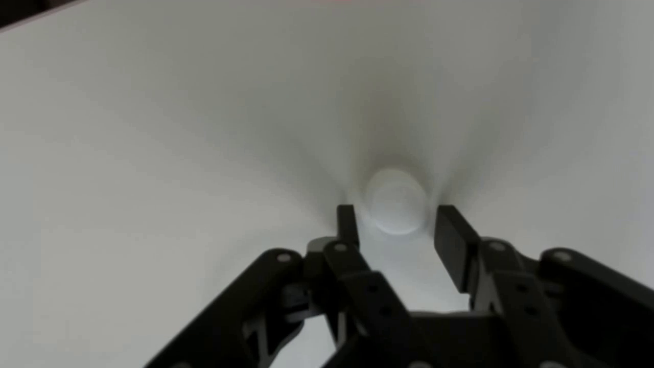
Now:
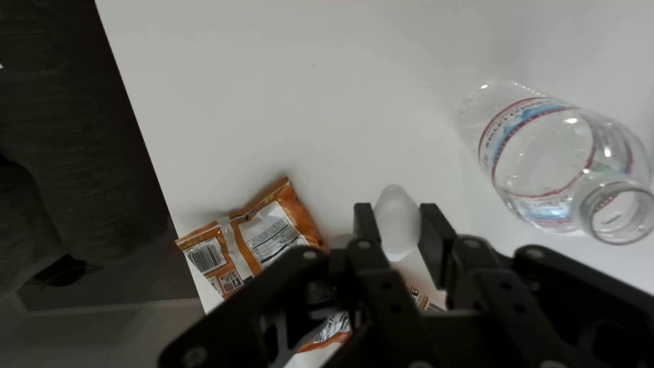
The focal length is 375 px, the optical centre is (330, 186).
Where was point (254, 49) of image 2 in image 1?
[158, 294]
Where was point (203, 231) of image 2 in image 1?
out of view
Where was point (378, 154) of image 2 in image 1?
out of view
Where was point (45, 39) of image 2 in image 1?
out of view
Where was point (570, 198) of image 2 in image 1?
out of view
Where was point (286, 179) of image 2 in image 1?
out of view
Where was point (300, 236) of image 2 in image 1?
out of view
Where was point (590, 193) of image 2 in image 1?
out of view
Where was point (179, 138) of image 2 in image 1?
out of view
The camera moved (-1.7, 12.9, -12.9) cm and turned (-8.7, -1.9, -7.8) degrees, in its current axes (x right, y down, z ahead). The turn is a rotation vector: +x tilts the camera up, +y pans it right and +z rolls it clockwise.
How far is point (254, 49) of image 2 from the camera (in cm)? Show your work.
In image 1: (158, 294)
Lens distortion: small
Corrected for the turn = (158, 294) rotated by (8.7, 1.9, 7.8) degrees = (168, 211)
Disparity in y = 211 - 49 = 162 px
Pixels from centre = 211 - 186 = 25 px
Depth = (focal length * move down - pixels from centre * move ahead) / disparity = (375 * 12.9 - 25 * (-12.9)) / 162 = (4837.5 - (-322.5)) / 162 = 5160 / 162 = 31.9 cm
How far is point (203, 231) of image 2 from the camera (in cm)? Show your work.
In image 1: out of view, so can't triangulate
Estimated depth ≈ 35.6 cm
